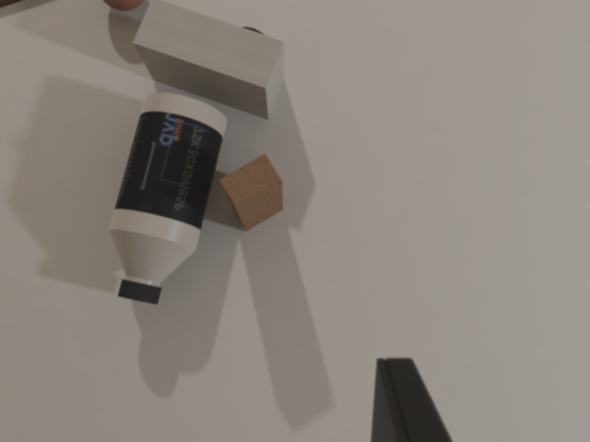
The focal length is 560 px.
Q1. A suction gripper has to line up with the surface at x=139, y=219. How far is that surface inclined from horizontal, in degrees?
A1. 8 deg

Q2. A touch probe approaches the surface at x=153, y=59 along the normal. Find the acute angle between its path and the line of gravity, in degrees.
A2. 90 deg

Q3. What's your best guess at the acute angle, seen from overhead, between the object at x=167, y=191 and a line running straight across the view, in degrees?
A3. 78 deg

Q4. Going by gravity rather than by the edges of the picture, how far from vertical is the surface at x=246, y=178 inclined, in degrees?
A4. 90 deg

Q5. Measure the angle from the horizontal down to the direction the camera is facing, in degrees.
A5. 80 deg

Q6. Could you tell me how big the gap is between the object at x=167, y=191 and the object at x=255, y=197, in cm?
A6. 1.6 cm

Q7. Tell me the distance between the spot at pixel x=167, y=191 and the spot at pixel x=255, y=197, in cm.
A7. 7.4 cm

